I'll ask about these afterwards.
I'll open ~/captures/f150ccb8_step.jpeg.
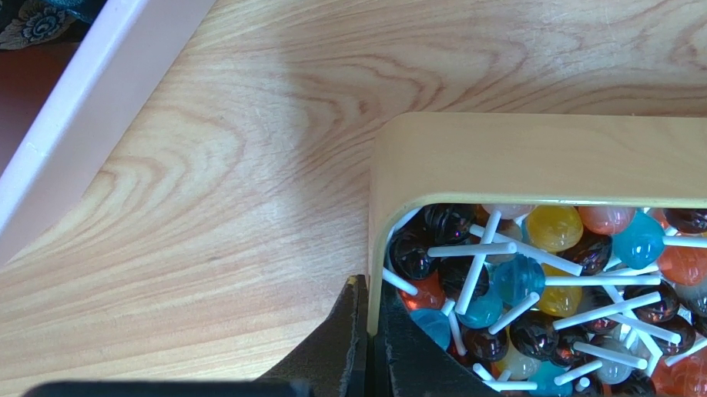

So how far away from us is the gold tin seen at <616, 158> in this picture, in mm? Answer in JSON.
{"estimate_mm": 119}
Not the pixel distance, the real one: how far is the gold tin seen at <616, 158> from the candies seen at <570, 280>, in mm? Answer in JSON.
{"estimate_mm": 42}
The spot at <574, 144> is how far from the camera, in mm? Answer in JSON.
{"estimate_mm": 128}
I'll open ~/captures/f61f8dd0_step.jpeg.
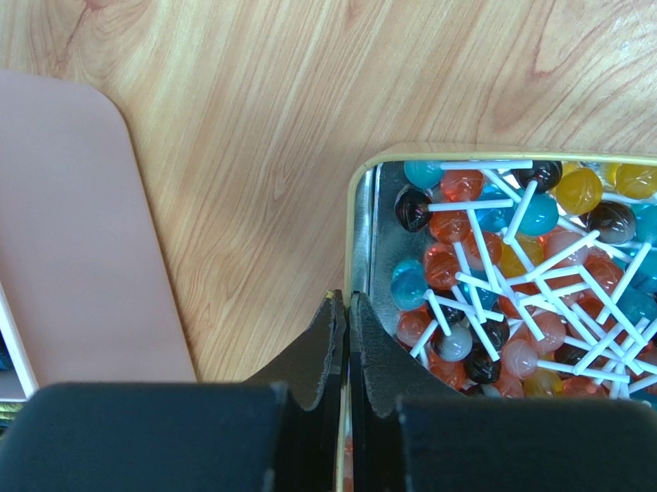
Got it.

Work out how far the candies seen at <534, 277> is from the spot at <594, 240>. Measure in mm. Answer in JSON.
{"estimate_mm": 23}
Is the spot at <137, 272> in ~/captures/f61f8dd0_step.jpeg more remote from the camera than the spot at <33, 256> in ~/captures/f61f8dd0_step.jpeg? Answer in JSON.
{"estimate": true}
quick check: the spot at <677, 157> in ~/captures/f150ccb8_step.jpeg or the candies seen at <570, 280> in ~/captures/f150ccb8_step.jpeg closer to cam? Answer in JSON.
{"estimate": "spot at <677, 157> in ~/captures/f150ccb8_step.jpeg"}
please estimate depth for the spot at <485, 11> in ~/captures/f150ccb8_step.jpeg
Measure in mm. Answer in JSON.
{"estimate_mm": 161}
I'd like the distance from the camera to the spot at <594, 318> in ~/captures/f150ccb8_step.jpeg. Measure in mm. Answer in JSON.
{"estimate_mm": 147}
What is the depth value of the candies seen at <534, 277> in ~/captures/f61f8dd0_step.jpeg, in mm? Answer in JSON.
{"estimate_mm": 146}
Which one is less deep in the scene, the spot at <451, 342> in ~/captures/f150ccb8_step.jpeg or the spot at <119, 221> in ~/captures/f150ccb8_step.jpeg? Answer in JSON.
{"estimate": "spot at <451, 342> in ~/captures/f150ccb8_step.jpeg"}
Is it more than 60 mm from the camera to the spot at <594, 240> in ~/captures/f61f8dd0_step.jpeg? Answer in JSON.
{"estimate": true}
